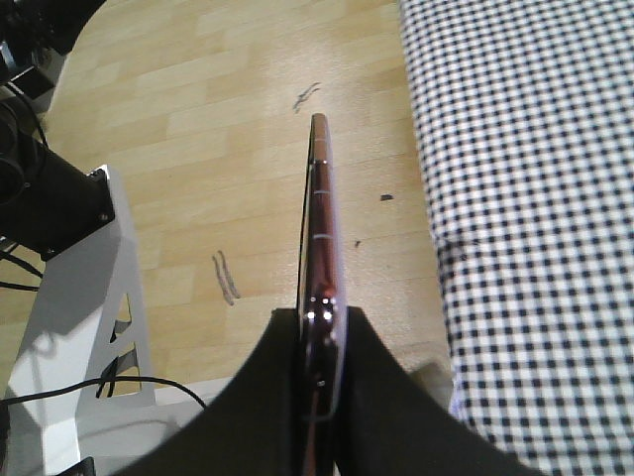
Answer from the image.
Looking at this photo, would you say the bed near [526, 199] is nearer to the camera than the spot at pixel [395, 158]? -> yes
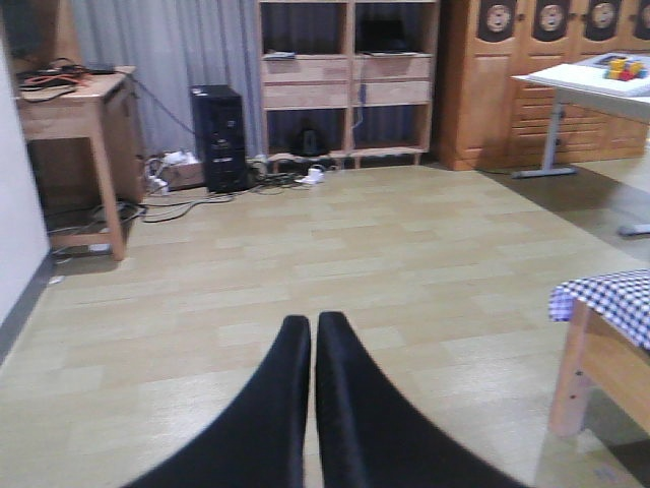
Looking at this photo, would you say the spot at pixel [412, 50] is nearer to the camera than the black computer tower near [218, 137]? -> no
